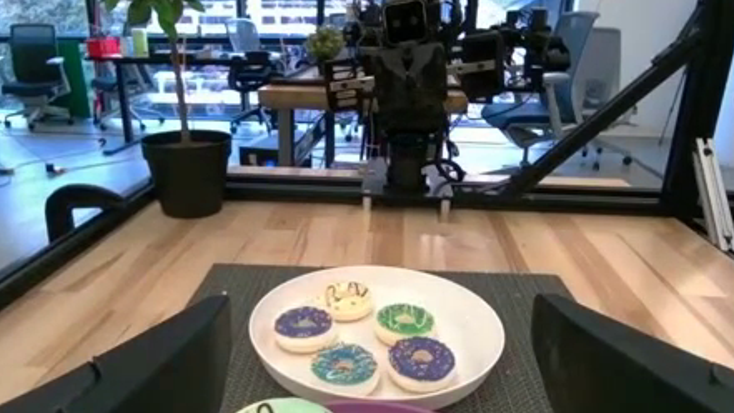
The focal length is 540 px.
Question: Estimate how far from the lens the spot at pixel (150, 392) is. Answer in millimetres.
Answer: 69 mm

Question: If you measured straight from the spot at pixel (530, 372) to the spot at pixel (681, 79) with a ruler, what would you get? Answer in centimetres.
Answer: 57.3 cm

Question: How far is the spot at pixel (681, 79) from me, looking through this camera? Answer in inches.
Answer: 30.6 in

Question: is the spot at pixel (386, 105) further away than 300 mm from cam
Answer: Yep

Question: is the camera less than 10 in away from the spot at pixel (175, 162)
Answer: Nope

